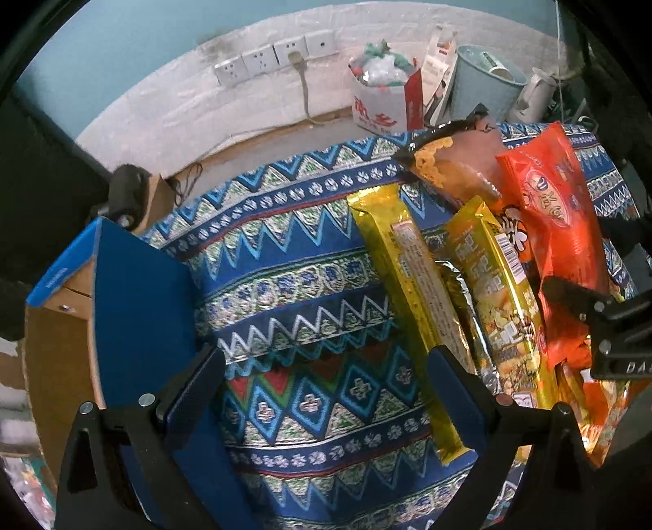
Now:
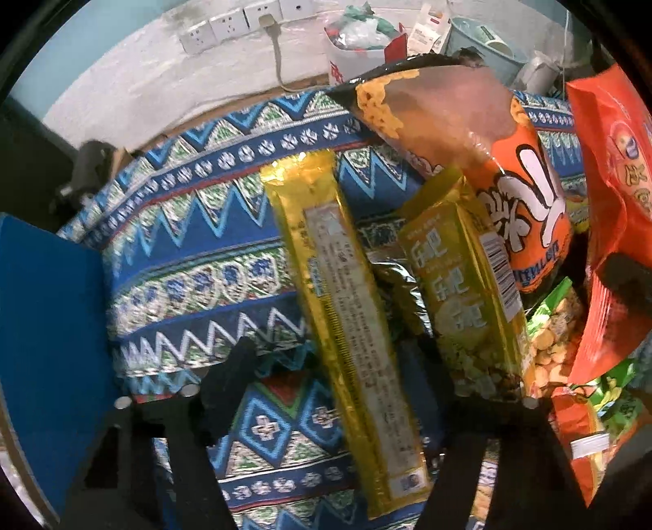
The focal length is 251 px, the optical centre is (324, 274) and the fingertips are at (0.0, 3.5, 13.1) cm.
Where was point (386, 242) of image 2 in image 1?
[436, 248]
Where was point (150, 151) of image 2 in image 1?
[241, 176]
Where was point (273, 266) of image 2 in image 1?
[362, 266]
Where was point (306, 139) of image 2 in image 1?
[374, 175]
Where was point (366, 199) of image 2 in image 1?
[420, 219]
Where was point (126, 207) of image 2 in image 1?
[221, 221]
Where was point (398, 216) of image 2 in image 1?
[442, 230]
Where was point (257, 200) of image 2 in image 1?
[344, 220]
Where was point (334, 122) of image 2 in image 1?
[393, 163]
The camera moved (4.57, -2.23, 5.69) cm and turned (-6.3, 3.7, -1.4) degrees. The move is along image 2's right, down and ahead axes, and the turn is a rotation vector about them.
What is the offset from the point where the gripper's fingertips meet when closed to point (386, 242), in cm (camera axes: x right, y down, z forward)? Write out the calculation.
Same point in image 1: (436, 248)
Lens distortion: too large to triangulate
Depth ≈ 14.2 cm
Right of the camera = (x − centre x) × depth ÷ focal length = (386 − 324) × 14.2 ÷ 251 = 3.5 cm
Down from the camera = (y − centre y) × depth ÷ focal length = (242 − 274) × 14.2 ÷ 251 = -1.8 cm
Offset = (right, down, depth) − fingertips = (3.5, -1.8, 14.2) − (0.0, 3.5, 13.1) = (3.5, -5.3, 1.1) cm
Between the fingers? no
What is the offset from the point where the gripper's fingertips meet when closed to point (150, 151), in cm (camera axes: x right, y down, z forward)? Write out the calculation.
Same point in image 1: (241, 176)
Lens distortion: too large to triangulate
Depth ≈ 14.1 cm
Right of the camera ≈ -13.4 cm
Down from the camera ≈ -9.4 cm
Offset = (right, down, depth) − fingertips = (-13.4, -9.4, 14.1) − (0.0, 3.5, 13.1) = (-13.4, -12.9, 1.0) cm
Between the fingers? no
